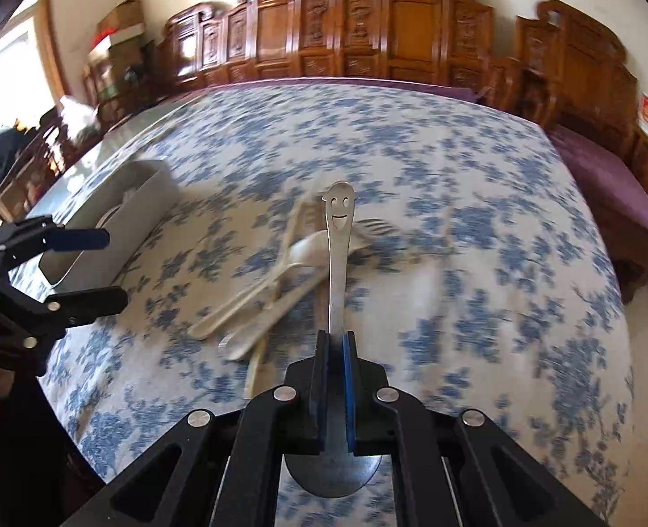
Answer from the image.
Input: What depth would a depth sensor at the camera report for the tray at 127,221 (inches)? Say it as you would aloud.
Output: ten inches
Input: Is the surface at 268,197 farther from the camera than the steel spoon at 338,248, or is it the other way around?
Output: the surface at 268,197
Input: How much further away from here is the surface at 292,69 than the surface at 503,268 (inches)? Say it as you would aloud.
Output: thirty-seven inches
Input: How far does the surface at 445,420 lie from the point of view of this shot (inches)? Say it as you would aloud.
Output: three inches
Input: How far does the camera sit from the surface at 430,191 (inches)? Say it as you would aloud.
Output: eleven inches
Input: Please report the distance between the lens and the surface at 128,215. Give it in inches. Say it as you would aloud.
Output: nine inches
